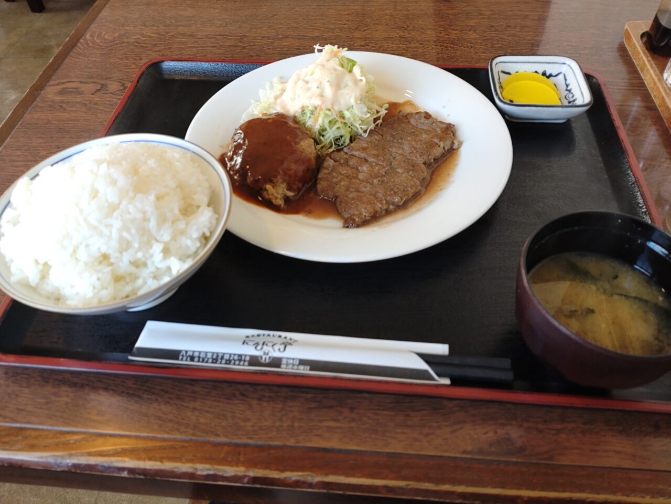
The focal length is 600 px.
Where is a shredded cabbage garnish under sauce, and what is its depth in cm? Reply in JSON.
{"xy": [325, 100], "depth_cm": 50.1}
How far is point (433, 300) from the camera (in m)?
0.392
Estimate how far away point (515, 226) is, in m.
0.432
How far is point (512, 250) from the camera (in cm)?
41.6
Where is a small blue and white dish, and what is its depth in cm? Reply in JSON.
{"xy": [551, 71], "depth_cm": 52.1}
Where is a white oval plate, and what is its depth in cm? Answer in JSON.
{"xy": [387, 231], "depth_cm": 41.6}
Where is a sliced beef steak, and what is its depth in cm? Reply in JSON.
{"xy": [385, 167], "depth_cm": 47.5}
